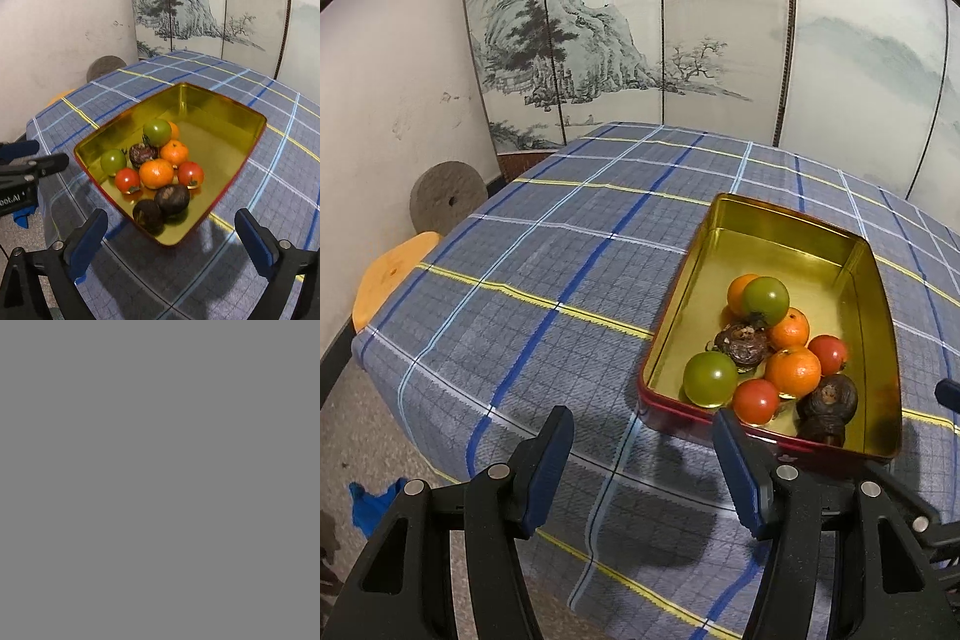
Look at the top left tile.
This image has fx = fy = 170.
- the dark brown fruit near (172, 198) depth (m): 0.17
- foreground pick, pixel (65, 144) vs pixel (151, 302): pixel (151, 302)
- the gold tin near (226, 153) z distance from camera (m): 0.23
